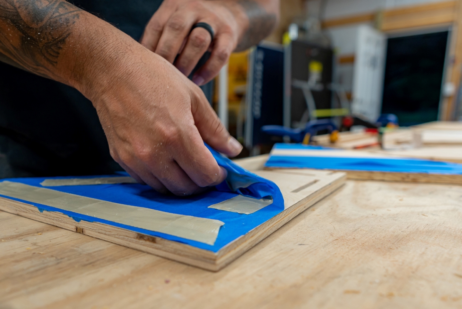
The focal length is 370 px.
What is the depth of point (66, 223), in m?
0.360
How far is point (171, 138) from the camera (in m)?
0.377
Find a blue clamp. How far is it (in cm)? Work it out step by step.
Pixel: (304, 132)
Endpoints: (263, 130), (337, 130)
Apparent size = 337 - 263 = 74 px
True size: about 20.0 cm
Distance = focal length * true size / apparent size = 370 * 20.0 / 74 = 100.0 cm
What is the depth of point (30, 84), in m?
0.523
